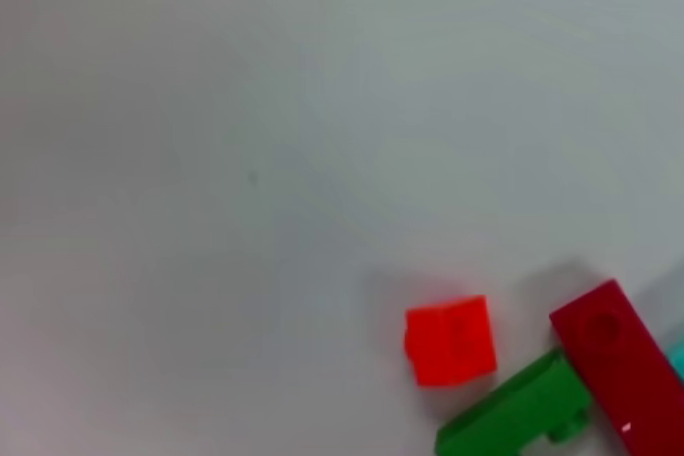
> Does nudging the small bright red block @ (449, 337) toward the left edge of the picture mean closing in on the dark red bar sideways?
No.
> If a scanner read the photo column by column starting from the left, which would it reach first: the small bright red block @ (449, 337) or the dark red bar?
The small bright red block.
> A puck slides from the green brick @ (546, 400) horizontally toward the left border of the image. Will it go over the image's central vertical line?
Yes.
